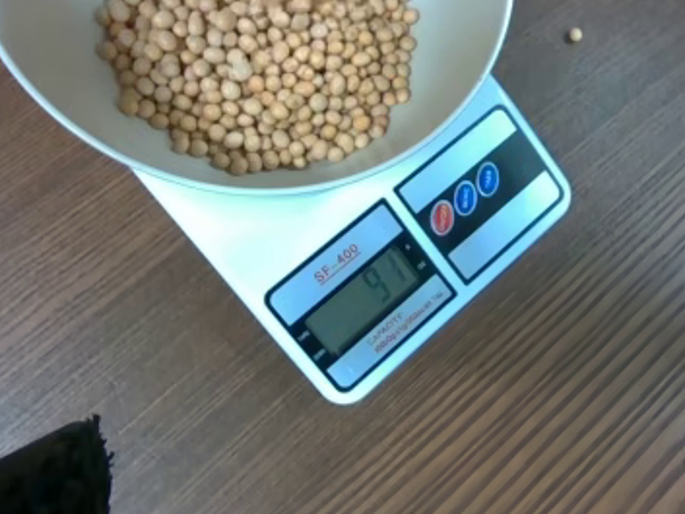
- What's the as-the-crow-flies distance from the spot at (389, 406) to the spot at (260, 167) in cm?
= 12.2
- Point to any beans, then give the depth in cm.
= (259, 32), 24.9cm
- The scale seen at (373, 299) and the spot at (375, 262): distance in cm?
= 1.6
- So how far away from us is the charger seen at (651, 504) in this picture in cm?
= No charger visible
